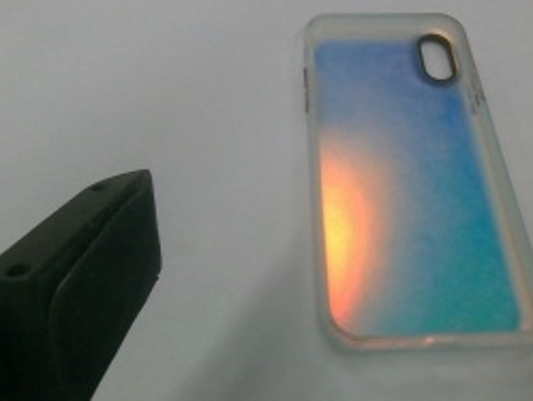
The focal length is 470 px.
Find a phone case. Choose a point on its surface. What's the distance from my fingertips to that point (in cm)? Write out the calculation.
Where the fingertips would meet: pixel (357, 187), depth ~ 11.2 cm
Phone case: pixel (418, 183), depth ~ 17.7 cm
Ahead = object depth - fingertip depth = 17.7 - 11.2 = 6.5 cm
Right of the fingertips ~ 2.9 cm
Down from the fingertips ~ 0.2 cm
Straight-line distance = sqrt(ahead**2 + right**2 + down**2) = sqrt(6.5**2 + 2.9**2 + 0.2**2) = 7.1 cm
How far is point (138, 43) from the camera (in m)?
0.208
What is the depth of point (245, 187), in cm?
17.1
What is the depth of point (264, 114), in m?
0.191
